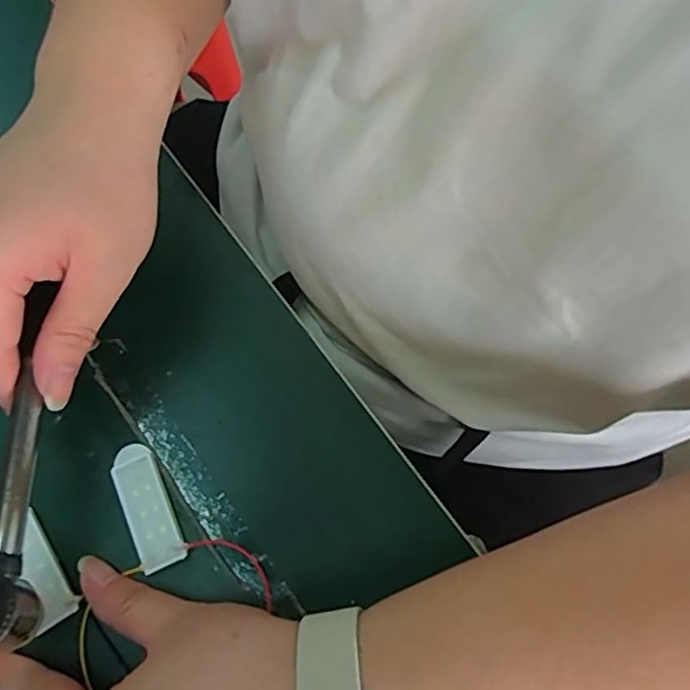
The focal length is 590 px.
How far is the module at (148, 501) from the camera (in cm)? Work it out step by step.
Endpoints: (127, 445), (166, 567)
Real span ~ 5.9 cm
Span in the image = sqrt((166 - 127)**2 + (567 - 445)**2) = 128 px
Depth = focal length * real span / span in the image = 590 * 5.9 / 128 = 27.2 cm
